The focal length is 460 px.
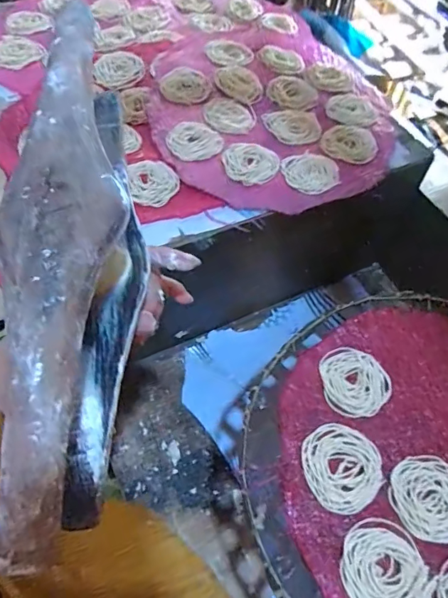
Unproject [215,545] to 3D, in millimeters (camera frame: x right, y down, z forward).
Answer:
(-10, 305, 573)

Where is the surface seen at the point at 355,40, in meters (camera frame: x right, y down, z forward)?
(0.298, -0.585, 1.051)

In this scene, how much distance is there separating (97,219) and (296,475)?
1.013ft

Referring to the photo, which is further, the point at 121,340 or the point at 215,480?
the point at 215,480

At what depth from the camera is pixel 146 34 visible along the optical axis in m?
0.734

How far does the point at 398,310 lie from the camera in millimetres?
530

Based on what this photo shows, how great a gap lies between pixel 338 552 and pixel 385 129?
0.538 meters

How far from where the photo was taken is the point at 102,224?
0.230 meters

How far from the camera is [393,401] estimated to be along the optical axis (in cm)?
47.3

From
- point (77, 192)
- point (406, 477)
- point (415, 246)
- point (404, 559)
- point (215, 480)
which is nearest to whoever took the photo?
point (77, 192)

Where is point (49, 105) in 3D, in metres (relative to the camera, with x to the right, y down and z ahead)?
(-0.098, -0.108, 0.259)

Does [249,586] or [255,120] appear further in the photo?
[255,120]

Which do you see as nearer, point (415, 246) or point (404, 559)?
point (404, 559)

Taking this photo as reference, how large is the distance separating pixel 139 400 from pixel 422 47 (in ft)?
3.305

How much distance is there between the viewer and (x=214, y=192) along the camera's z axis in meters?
0.565

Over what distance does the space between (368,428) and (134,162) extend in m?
0.416

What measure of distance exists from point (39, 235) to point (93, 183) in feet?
0.129

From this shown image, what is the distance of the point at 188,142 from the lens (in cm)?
59.3

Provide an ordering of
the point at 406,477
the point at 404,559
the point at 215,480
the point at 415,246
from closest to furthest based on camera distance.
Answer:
the point at 404,559, the point at 406,477, the point at 215,480, the point at 415,246

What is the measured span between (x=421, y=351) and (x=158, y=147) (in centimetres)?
40.0

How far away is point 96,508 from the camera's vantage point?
0.779ft

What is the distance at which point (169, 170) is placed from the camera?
0.575 meters

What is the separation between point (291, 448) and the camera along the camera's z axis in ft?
1.439
